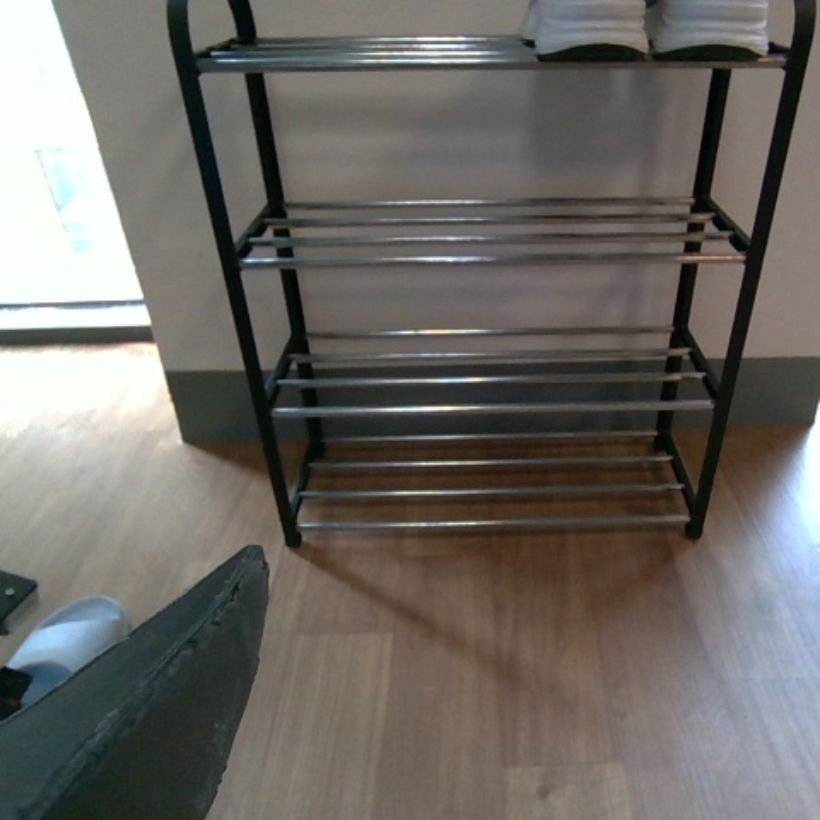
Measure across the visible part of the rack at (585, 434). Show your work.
Real size: about 49.2 cm
Edge pixels: (222, 273), (761, 273)
Size in the image = 761 - 222 = 539 px
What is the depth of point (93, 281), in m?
1.307
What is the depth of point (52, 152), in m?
1.196
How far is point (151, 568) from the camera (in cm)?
77.5
